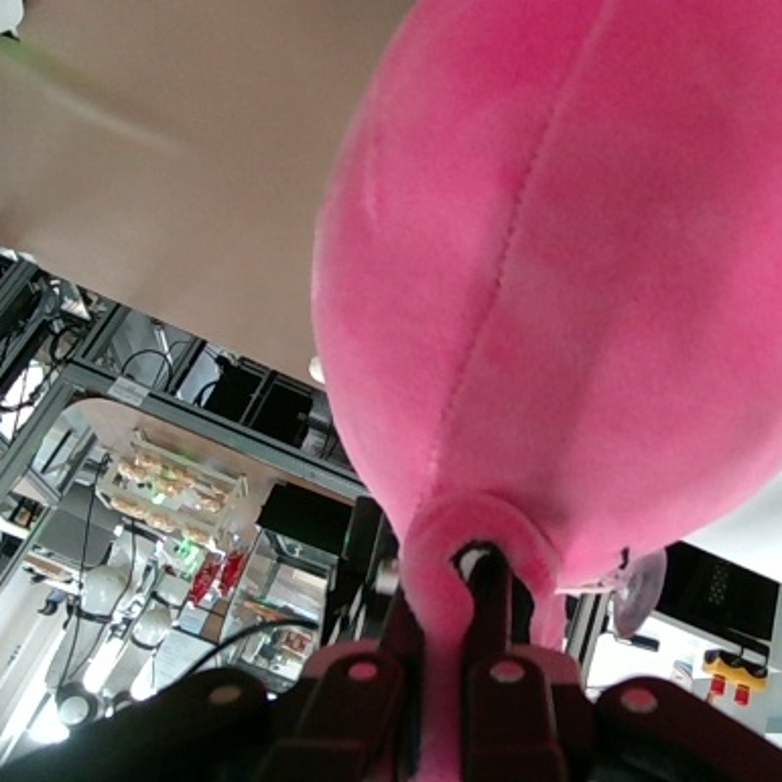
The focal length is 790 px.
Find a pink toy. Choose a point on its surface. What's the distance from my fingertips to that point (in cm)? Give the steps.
Where the fingertips would meet: at (453, 647), depth ≈ 16.4 cm
Pink toy: at (612, 228), depth ≈ 15.9 cm
Ahead = object depth − fingertip depth = 15.9 − 16.4 = -0.5 cm
Right of the fingertips ≈ 3.2 cm
Down from the fingertips ≈ -8.7 cm
Total distance = √(ahead² + right² + down²) = √((-0.5)² + 3.2² + (-8.7)²) = 9.3 cm
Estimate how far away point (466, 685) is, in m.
0.119
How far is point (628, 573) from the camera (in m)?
0.175
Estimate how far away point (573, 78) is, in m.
0.165
